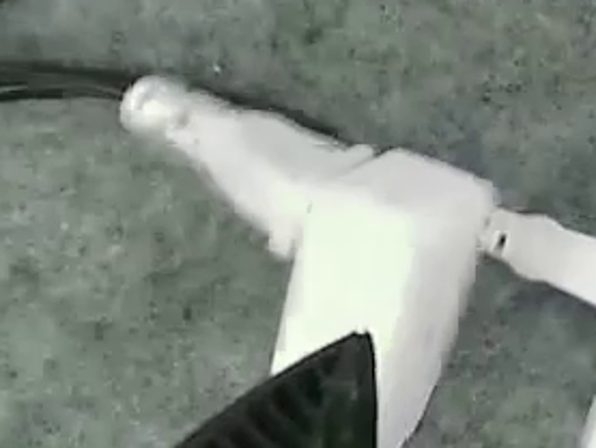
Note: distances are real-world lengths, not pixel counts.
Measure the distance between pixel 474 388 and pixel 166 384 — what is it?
0.06 meters

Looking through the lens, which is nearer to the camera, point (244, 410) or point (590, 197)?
point (244, 410)

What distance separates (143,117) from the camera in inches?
6.82

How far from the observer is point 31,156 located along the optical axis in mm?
182

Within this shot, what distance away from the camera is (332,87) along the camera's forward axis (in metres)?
0.18

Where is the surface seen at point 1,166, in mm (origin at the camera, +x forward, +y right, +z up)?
(183, -52, 10)

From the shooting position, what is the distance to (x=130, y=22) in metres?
0.18

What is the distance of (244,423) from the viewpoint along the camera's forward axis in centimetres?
10.8

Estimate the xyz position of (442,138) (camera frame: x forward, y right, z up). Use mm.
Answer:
(175, 26, 15)

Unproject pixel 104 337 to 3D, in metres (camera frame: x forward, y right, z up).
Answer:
(0.184, -0.035, -0.020)

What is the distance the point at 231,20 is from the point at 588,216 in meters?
0.07

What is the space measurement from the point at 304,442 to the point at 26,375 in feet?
0.30

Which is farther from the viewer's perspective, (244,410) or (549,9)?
(549,9)

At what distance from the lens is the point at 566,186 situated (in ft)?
0.57

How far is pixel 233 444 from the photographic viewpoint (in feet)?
0.35

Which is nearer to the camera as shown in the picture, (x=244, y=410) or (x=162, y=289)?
(x=244, y=410)

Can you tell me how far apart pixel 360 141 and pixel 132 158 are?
0.134ft

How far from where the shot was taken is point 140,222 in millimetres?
182

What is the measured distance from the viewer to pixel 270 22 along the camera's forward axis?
6.94 inches

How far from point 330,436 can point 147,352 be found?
7.8cm

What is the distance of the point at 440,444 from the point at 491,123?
0.06 meters
